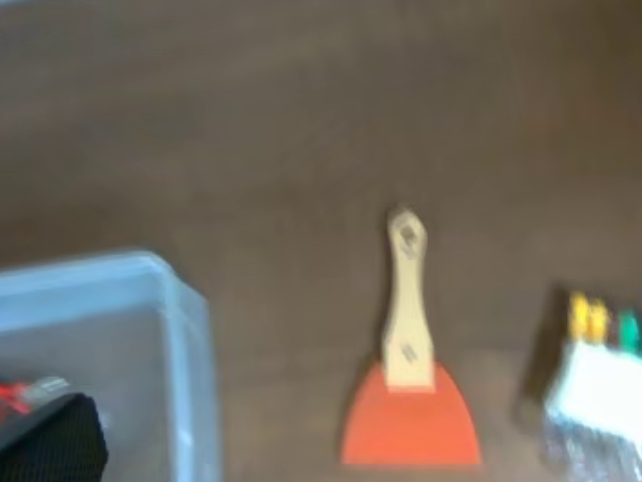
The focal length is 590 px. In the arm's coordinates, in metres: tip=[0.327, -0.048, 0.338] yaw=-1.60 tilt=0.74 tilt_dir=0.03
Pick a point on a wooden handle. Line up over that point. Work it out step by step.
Wooden handle: at (410, 364)
Spot straight below the gripper: (408, 403)
Gap right in the picture ≈ 0.001 m
Gap up in the picture ≈ 0.027 m
Picture right, in the arm's axes = (cos(yaw), sin(yaw)) = (cos(-1.60), sin(-1.60)) = (-0.029, -1.000)
Picture up, in the arm's axes = (-sin(yaw), cos(yaw)) = (1.000, -0.029)
Move = gap right × picture right + gap up × picture up = 0.001 × (-0.029, -1.000) + 0.027 × (1.000, -0.029) = (0.027, -0.002) m
New position = tip + move = (0.327, -0.048) + (0.027, -0.002) = (0.354, -0.050) m
Length of the move = √(0.027² + (-0.002)²) = 0.027 m
Lined up before moving (within 0.02 m)? 0.027 ≥ 0.02, so no
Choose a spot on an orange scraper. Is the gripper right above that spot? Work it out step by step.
Orange scraper: at (410, 430)
Spot straight below the gripper: (408, 403)
Gap right in the picture ≈ 0.001 m
Gap up in the picture ≈ -0.018 m
Picture right, in the arm's axes = (cos(yaw), sin(yaw)) = (cos(-1.60), sin(-1.60)) = (-0.029, -1.000)
Picture up, in the arm's axes = (-sin(yaw), cos(yaw)) = (1.000, -0.029)
Move = gap right × picture right + gap up × picture up = 0.001 × (-0.029, -1.000) + (-0.018) × (1.000, -0.029) = (-0.018, 0.000) m
New position = tip + move = (0.327, -0.048) + (-0.018, 0.000) = (0.309, -0.048) m
Length of the move = √((-0.018)² + 0.000²) = 0.018 m
Lined up (within 0.02 m)? 0.018 < 0.02, so yes
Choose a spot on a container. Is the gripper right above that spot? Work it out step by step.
Container: at (99, 321)
Spot straight below the gripper: (408, 403)
Gap right in the picture ≈ -0.244 m
Gap up in the picture ≈ 0.061 m
Picture right, in the arm's axes = (cos(yaw), sin(yaw)) = (cos(-1.60), sin(-1.60)) = (-0.029, -1.000)
Picture up, in the arm's axes = (-sin(yaw), cos(yaw)) = (1.000, -0.029)
Move = gap right × picture right + gap up × picture up = -0.244 × (-0.029, -1.000) + 0.061 × (1.000, -0.029) = (0.068, 0.242) m
New position = tip + move = (0.327, -0.048) + (0.068, 0.242) = (0.395, 0.194) m
Length of the move = √(0.068² + 0.242²) = 0.251 m
Lined up (within 0.02 m)? 0.251 ≥ 0.02, so no
